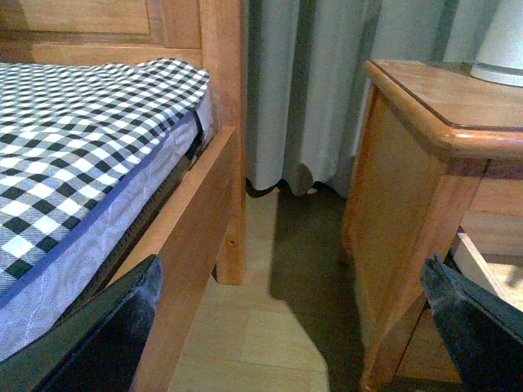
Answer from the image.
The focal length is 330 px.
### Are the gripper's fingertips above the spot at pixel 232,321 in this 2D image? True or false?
true

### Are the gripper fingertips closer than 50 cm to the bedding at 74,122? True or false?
true

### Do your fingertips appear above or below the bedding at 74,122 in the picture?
below

